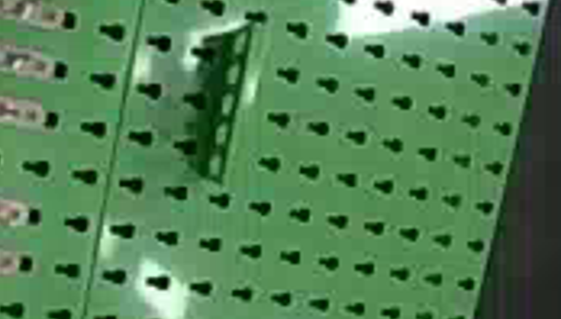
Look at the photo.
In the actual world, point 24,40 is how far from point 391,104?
0.409m
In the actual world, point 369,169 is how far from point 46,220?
0.365m
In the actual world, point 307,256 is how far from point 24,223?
0.315m
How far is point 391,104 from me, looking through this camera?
0.822m
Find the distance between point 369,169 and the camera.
0.816m
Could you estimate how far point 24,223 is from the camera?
0.665m
